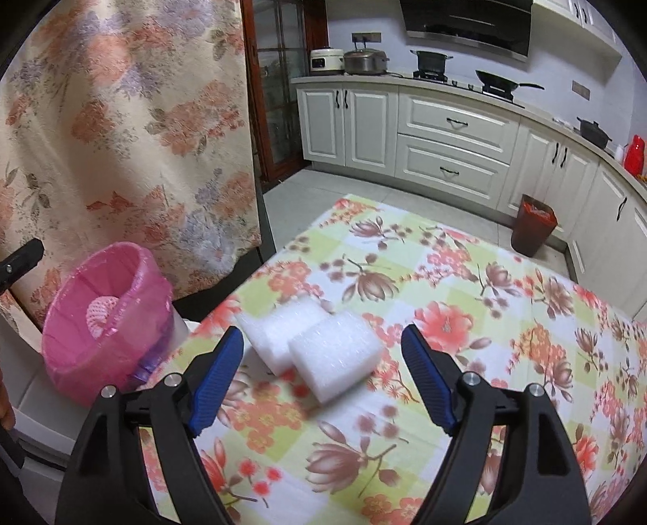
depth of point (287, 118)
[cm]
182.2

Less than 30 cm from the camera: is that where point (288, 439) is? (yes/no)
Yes

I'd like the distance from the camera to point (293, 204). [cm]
161.3

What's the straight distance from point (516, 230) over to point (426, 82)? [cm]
99.7

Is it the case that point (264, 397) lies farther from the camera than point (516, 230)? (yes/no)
No

